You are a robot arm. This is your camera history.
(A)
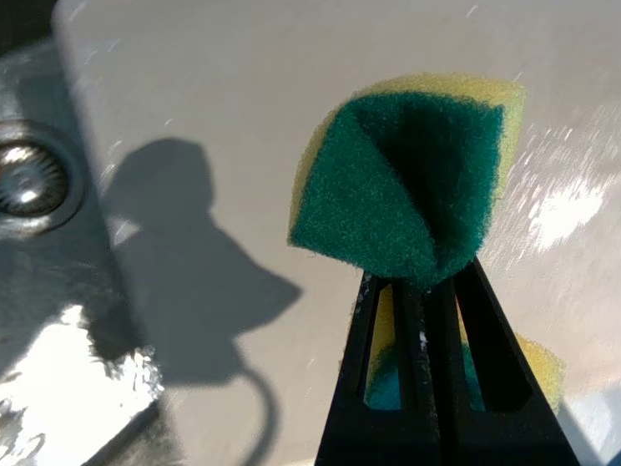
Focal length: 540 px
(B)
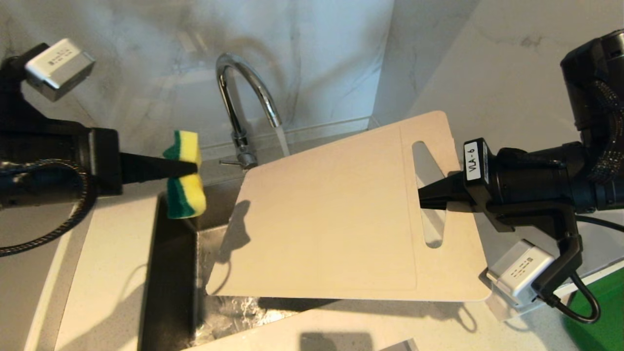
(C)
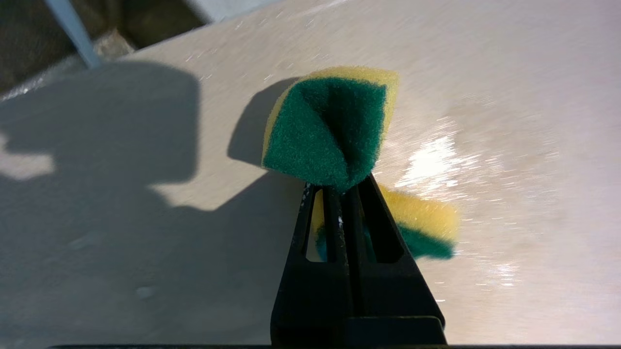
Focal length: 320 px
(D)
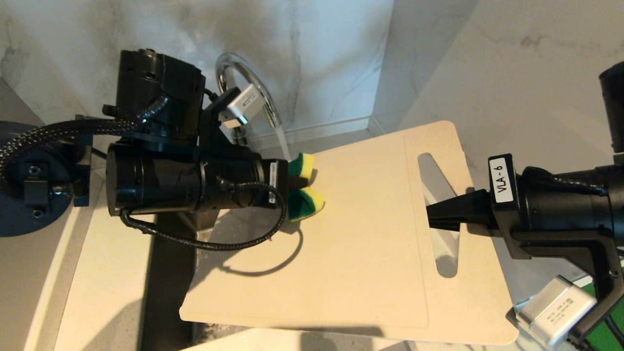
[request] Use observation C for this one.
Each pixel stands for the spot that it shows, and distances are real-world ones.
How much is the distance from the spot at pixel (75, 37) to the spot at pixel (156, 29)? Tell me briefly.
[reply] Roughly 12.8 cm in a straight line.
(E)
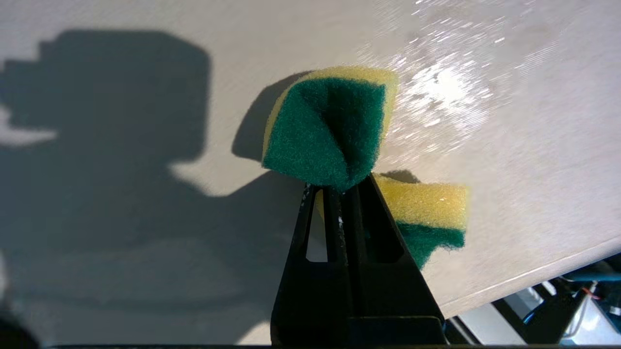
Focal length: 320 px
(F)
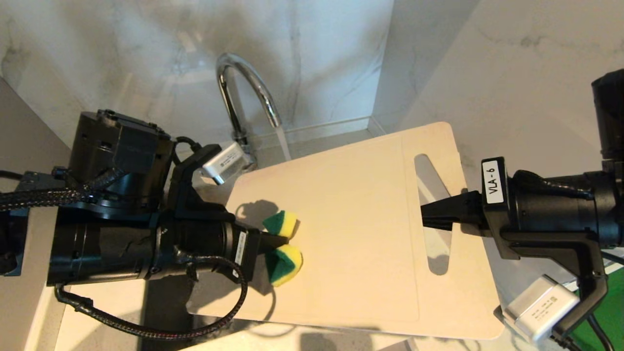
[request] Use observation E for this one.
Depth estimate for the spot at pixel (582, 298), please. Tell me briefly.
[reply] Depth: 45.6 cm.
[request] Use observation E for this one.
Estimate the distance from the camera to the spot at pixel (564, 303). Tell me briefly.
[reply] I'd estimate 45.7 cm.
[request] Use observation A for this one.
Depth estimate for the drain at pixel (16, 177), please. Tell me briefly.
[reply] Looks like 60.4 cm.
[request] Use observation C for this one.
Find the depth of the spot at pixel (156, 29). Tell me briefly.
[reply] Somewhere near 45.4 cm.
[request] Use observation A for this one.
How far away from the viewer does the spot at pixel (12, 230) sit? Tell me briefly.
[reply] Its depth is about 59.1 cm.
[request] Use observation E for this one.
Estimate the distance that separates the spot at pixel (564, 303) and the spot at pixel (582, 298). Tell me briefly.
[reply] They're about 2.6 cm apart.
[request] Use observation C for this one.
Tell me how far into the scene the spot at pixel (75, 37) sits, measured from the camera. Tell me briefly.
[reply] The depth is 46.8 cm.
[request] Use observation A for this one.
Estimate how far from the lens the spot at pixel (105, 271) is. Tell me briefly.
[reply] Estimated at 61.1 cm.
